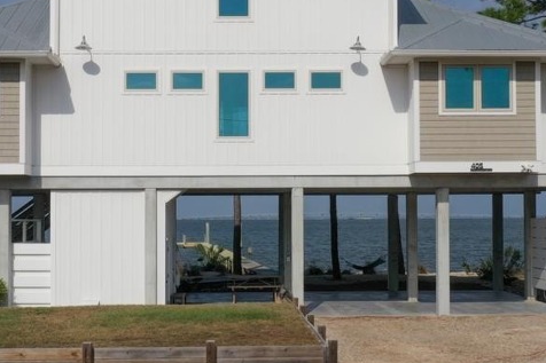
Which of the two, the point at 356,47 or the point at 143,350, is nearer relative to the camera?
the point at 143,350

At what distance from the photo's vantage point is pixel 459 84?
19.6m

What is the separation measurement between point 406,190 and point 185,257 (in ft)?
144

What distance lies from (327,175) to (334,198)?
36.0ft

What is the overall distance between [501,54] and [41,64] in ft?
30.2

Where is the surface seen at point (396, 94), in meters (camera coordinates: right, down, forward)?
(2.56, -1.81, 20.40)

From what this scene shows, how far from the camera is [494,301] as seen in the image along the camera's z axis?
74.7 ft

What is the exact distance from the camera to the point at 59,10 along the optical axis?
19.9m

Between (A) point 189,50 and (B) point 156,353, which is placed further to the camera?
(A) point 189,50

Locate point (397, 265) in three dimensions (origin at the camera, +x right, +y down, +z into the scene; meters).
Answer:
(3.17, 2.13, 25.33)

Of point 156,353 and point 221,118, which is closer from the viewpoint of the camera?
point 156,353

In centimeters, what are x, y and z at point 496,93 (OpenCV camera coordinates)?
(444, -176, 1967)

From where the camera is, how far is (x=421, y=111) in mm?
19423

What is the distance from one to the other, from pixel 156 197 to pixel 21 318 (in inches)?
161

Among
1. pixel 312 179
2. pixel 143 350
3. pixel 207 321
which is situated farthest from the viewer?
pixel 312 179

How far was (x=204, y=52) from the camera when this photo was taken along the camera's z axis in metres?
20.1

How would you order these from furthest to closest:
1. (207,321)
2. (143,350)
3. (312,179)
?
(312,179)
(207,321)
(143,350)

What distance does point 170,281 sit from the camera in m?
21.7

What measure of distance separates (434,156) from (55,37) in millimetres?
8041

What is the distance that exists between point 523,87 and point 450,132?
1.74 meters

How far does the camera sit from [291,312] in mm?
18167

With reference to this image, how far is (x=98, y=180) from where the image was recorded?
20.0 meters

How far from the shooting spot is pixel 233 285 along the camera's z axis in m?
23.6
